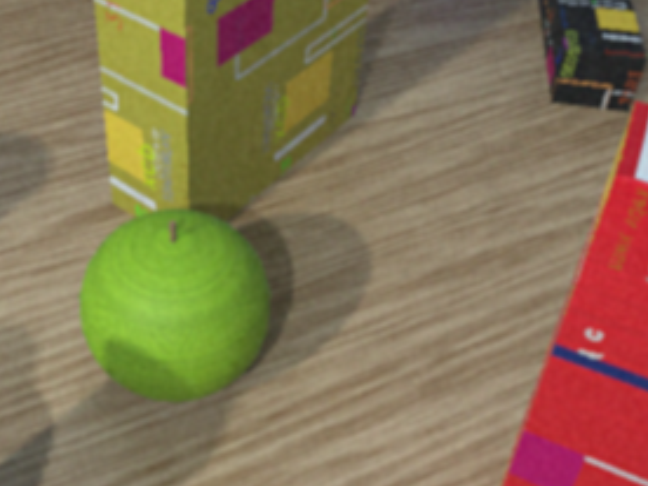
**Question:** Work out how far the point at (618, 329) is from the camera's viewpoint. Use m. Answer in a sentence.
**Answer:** I'd say 0.282 m.

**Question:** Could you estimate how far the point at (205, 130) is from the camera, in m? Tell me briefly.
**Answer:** 0.423 m from the camera.

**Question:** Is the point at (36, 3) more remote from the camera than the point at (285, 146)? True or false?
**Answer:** True

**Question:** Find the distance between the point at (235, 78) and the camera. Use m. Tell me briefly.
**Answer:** Somewhere near 0.424 m.

